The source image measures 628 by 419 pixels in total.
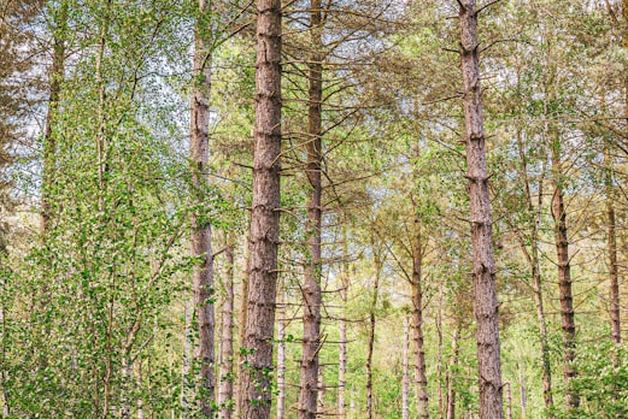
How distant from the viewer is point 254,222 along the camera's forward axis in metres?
7.55

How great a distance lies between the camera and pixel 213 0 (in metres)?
9.57

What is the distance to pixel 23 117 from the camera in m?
14.8

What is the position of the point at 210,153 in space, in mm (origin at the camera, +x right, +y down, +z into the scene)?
(-2442, -1270, 14744)

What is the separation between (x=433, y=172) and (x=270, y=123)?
18.6 feet

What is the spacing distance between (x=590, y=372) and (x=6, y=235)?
17217mm

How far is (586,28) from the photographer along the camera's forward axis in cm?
1409

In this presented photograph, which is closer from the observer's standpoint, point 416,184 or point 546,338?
point 416,184

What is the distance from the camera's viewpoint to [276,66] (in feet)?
27.2

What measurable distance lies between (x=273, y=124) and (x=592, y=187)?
10080 millimetres

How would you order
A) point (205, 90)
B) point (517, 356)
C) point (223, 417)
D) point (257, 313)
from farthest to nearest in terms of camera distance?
point (517, 356)
point (223, 417)
point (205, 90)
point (257, 313)

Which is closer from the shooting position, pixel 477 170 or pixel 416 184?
pixel 477 170

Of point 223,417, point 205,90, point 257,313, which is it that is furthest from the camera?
point 223,417

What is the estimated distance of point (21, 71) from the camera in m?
14.1

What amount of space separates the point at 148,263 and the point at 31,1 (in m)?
8.85

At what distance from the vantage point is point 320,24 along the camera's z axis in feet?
43.1

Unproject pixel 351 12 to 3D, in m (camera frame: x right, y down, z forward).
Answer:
(0.65, -3.38, 11.22)

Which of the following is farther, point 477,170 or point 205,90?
point 205,90

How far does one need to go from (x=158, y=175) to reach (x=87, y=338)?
209 centimetres

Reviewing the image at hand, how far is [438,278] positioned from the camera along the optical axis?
670 inches

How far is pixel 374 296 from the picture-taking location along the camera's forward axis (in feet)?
51.6

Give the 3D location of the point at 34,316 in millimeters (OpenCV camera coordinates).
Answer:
(-3090, 1190, 6688)

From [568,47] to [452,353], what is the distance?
11031mm
